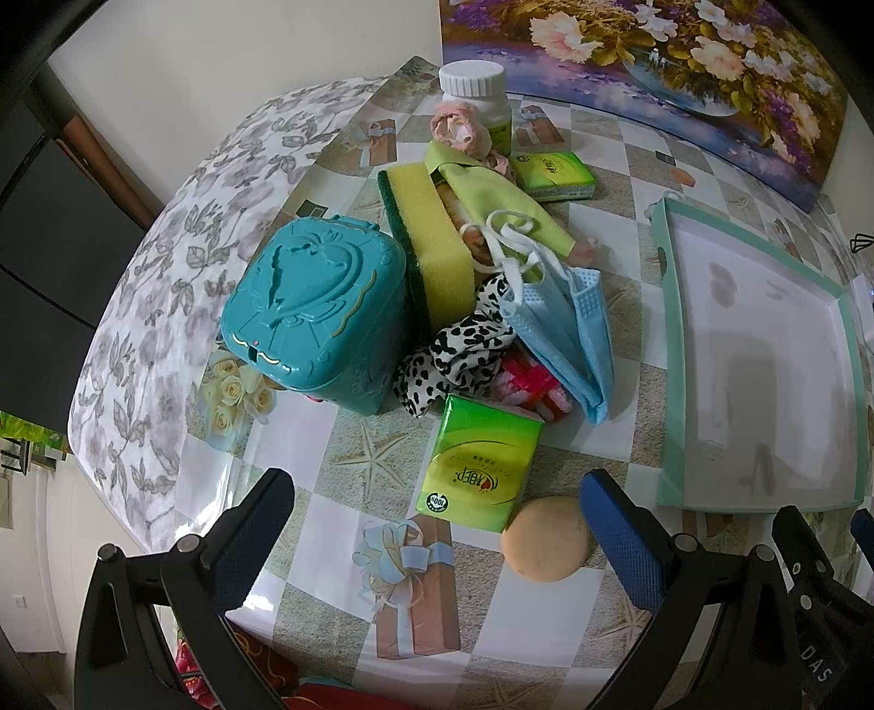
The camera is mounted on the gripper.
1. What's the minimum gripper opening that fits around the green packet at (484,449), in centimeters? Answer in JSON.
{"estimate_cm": 4.6}
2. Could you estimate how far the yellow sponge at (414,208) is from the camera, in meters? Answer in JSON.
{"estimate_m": 0.162}
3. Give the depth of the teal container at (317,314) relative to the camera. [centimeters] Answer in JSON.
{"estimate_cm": 12.7}
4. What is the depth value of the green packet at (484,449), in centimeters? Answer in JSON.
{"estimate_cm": 15.1}
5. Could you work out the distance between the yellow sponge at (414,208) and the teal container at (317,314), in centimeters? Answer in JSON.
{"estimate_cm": 8.2}
